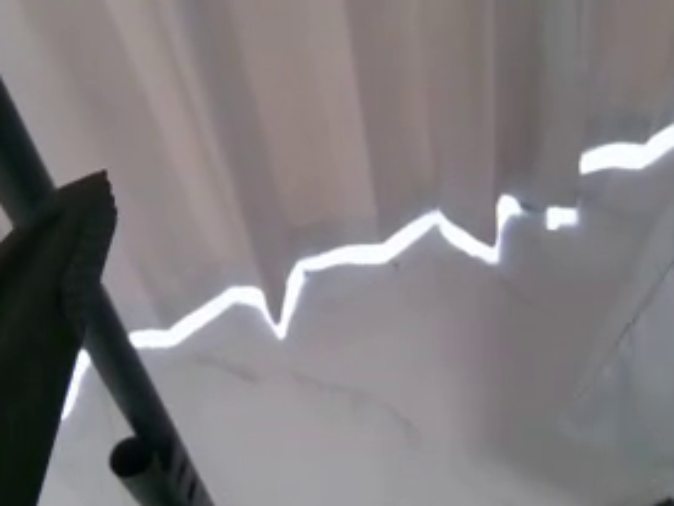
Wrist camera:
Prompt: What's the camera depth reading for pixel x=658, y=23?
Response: 4.3 feet

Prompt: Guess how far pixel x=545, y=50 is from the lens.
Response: 4.0 feet

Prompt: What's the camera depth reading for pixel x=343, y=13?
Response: 3.6 feet

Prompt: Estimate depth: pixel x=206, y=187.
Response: 3.9 feet

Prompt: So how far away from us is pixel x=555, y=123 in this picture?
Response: 4.3 feet

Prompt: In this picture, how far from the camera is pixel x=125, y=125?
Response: 3.6 feet

